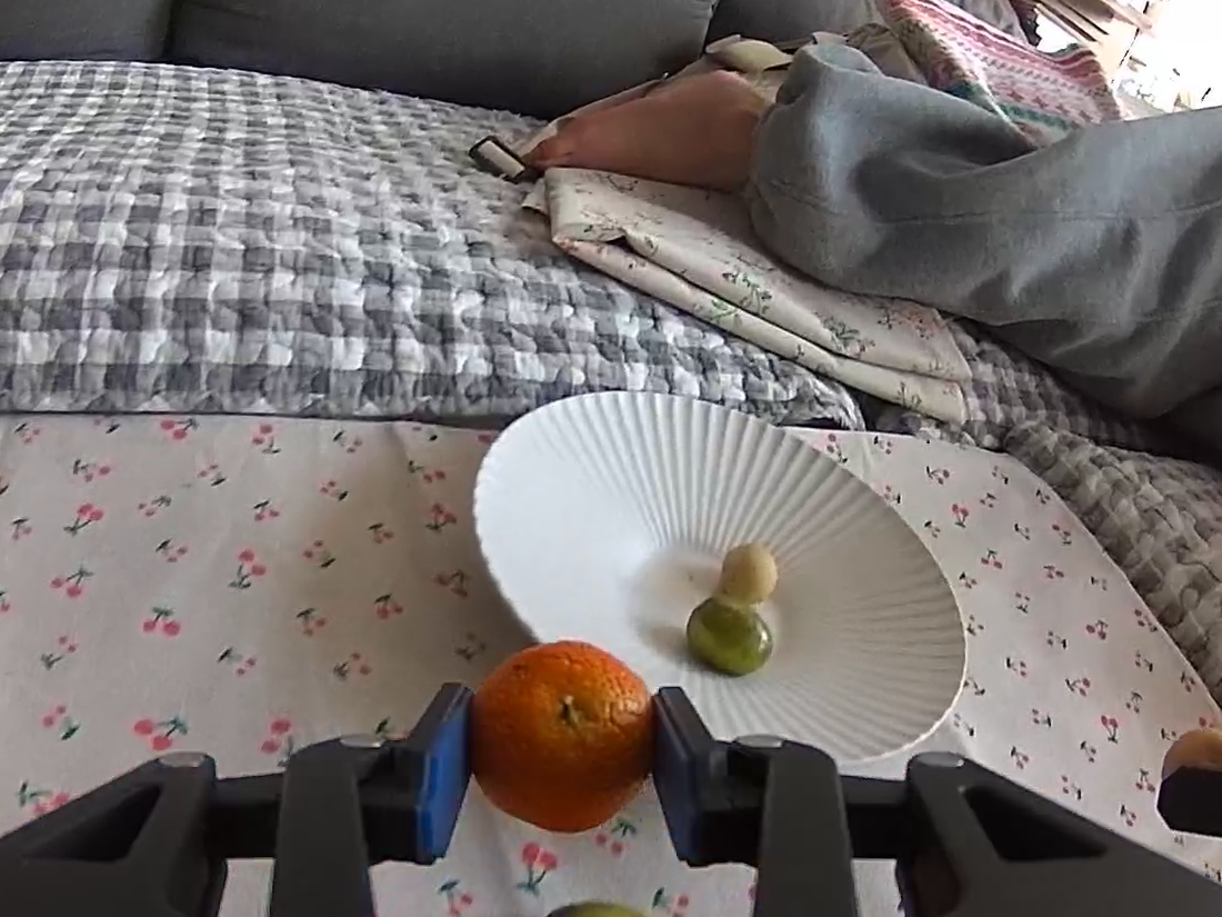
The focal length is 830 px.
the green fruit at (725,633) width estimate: 3.5 cm
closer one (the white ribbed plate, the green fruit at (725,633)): the green fruit
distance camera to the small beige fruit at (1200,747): 17.5 cm
